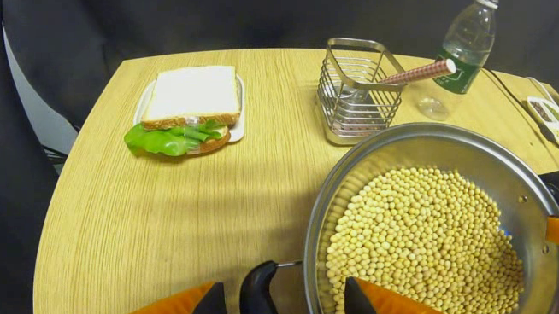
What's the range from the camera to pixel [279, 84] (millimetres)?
405 millimetres
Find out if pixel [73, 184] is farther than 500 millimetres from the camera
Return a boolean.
False
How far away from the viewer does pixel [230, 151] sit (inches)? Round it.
12 inches
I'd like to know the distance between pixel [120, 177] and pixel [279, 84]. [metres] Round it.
0.27 metres
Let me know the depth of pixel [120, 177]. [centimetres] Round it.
29 centimetres
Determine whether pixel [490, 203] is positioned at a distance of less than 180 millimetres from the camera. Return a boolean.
False
